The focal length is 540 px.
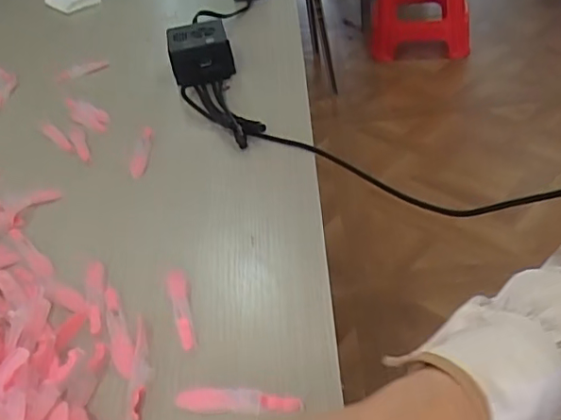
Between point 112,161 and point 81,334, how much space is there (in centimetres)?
23.6

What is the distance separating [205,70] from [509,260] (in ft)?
3.179

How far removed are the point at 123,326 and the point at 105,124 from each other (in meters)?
0.308

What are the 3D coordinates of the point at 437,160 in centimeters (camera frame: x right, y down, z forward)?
(48.2, -15.0, 164.0)

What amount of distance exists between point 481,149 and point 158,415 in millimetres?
1510

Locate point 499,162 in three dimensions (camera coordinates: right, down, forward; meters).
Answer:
(0.660, -0.142, 1.608)

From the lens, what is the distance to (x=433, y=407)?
0.833ft

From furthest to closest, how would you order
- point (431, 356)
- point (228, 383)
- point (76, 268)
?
point (76, 268)
point (228, 383)
point (431, 356)

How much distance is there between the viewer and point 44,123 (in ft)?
2.087

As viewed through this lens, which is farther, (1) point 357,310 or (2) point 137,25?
(1) point 357,310

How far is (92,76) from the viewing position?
0.730 meters

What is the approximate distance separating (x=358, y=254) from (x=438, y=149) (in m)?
0.475

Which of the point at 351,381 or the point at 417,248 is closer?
the point at 351,381

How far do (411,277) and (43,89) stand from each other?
0.913 meters

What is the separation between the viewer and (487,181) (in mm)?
1581

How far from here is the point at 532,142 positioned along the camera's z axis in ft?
5.329

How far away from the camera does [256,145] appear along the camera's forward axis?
55.2 cm

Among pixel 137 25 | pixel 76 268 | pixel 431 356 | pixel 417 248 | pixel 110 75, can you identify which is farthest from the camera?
pixel 417 248

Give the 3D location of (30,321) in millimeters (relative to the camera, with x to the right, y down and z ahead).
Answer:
(-170, 76, 384)

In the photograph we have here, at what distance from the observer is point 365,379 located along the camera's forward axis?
4.012 ft

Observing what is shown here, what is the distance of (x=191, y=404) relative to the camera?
13.58 inches

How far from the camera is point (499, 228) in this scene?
4.568ft

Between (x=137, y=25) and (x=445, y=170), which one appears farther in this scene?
(x=445, y=170)
